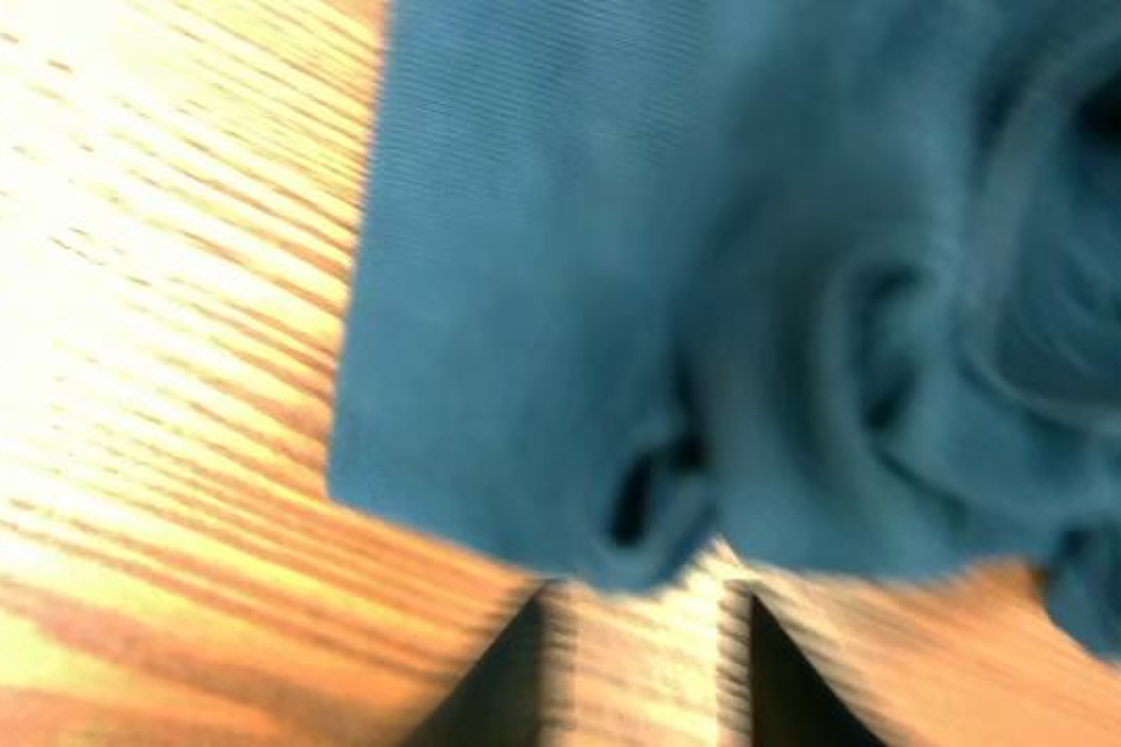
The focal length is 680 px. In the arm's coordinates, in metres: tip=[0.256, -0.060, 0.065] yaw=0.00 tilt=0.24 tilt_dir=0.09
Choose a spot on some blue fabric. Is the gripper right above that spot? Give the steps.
Blue fabric: pixel (837, 270)
Where the gripper would land: (570, 377)
Error right in the image ≈ 0.065 m
Error up in the image ≈ 0.025 m
Image right, in the arm's axes = (cos(yaw), sin(yaw)) = (cos(0.00), sin(0.00)) = (1.000, 0.000)
Image up, in the arm's axes = (-sin(yaw), cos(yaw)) = (0.000, 1.000)
Move = error right × image right + error up × image up = 0.065 × (1.000, 0.000) + 0.025 × (0.000, 1.000) = (0.065, 0.025) m
Goal = tip + move = (0.256, -0.060) + (0.065, 0.025) = (0.321, -0.035) m
Length of the move = √(0.065² + 0.025²) = 0.070 m
Lined up (within 0.02 m)? 0.070 ≥ 0.02, so no
